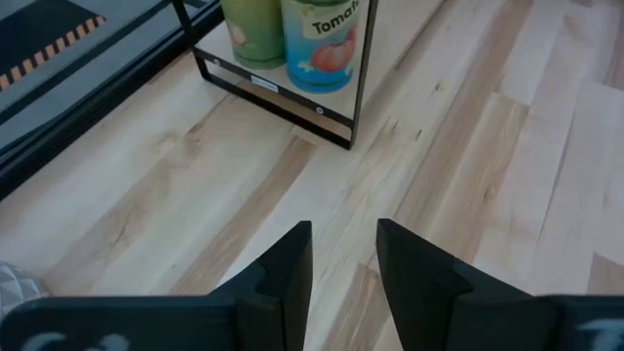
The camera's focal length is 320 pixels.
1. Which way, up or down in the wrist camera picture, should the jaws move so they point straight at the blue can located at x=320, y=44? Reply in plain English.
In the picture, up.
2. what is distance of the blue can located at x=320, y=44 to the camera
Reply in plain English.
The depth is 10.2 in.
